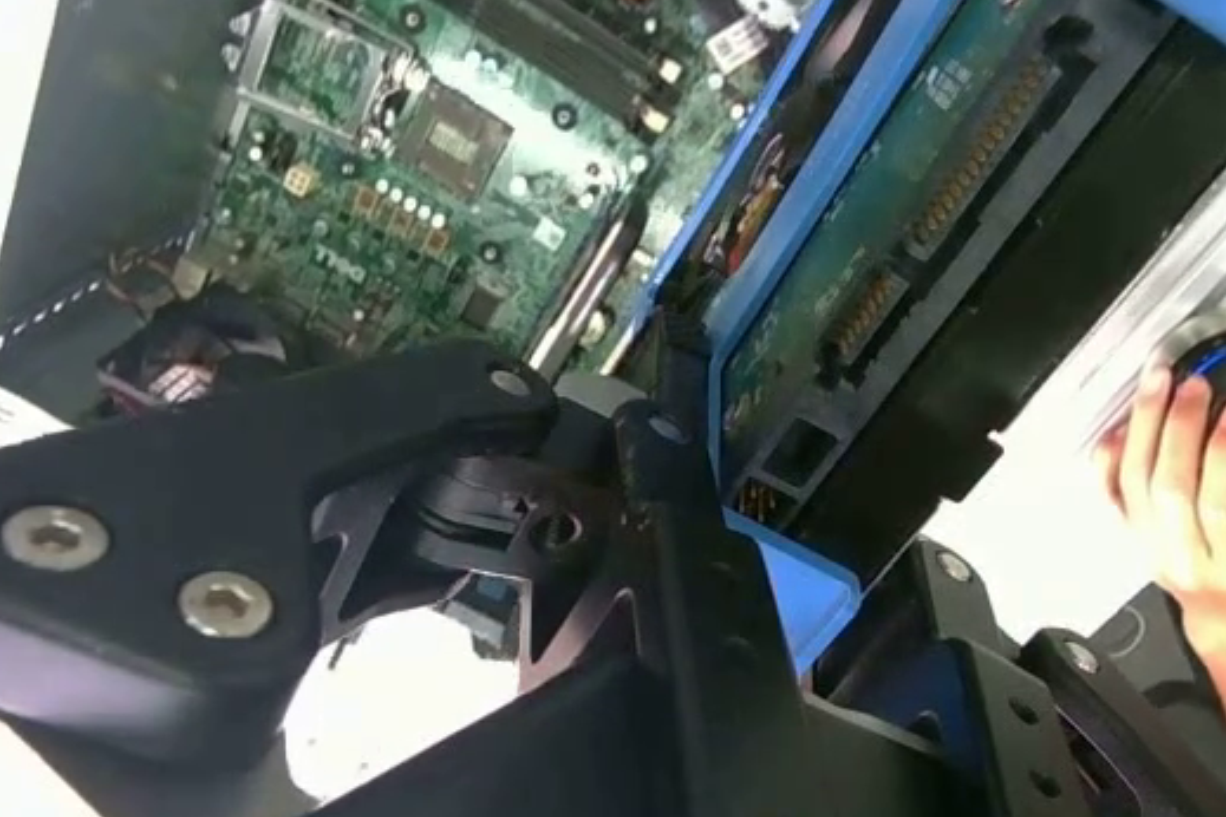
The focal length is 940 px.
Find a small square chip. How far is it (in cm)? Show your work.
Location: (452, 142)
Edge pixels: (414, 116), (494, 167)
Size in the image = √((494 − 414)² + (167 − 116)²) = 95 px
Actual size ≈ 4.0 cm
Distance = focal length × actual size ÷ size in the image = 940 × 4.0 ÷ 95 = 39.6 cm
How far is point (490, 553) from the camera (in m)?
0.105
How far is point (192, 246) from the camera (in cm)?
44.9
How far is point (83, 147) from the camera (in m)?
0.327
